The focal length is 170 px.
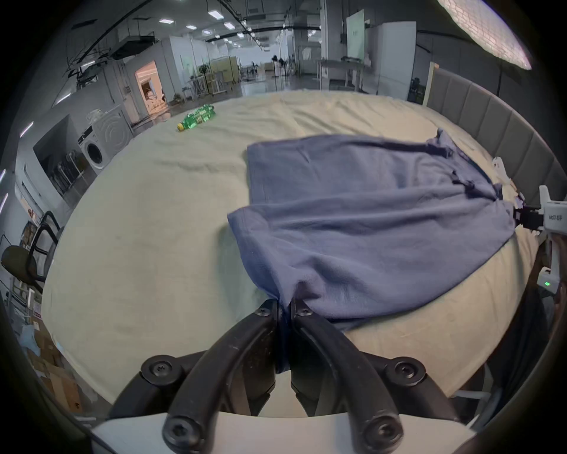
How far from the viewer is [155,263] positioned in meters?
0.178

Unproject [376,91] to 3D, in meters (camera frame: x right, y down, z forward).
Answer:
(1.900, -2.782, 2.343)

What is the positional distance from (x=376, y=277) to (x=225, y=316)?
15.7cm

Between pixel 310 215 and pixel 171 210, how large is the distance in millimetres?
215

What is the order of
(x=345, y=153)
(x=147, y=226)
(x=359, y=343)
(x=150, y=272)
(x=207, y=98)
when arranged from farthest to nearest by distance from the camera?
(x=207, y=98), (x=345, y=153), (x=147, y=226), (x=150, y=272), (x=359, y=343)

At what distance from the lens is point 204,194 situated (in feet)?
0.795

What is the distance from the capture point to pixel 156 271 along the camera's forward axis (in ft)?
0.564

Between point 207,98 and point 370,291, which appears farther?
point 207,98

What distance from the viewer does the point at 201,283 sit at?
16.2 centimetres

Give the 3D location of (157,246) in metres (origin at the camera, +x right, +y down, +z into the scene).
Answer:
(-0.177, 0.026, 0.194)

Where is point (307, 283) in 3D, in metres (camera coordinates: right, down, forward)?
(0.020, 0.048, 0.139)

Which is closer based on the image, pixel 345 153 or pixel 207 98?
pixel 345 153

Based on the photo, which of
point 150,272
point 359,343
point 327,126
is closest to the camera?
point 359,343

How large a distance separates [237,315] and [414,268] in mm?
201

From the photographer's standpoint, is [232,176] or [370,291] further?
[232,176]

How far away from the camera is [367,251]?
0.173m

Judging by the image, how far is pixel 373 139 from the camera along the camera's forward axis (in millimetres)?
287

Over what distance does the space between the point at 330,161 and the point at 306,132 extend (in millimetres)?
140

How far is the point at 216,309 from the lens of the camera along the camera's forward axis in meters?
0.147

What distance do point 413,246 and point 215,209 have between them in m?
0.269

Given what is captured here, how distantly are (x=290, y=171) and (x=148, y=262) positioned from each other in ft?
0.807

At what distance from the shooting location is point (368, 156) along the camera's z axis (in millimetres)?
263

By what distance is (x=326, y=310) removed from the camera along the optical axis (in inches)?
5.33
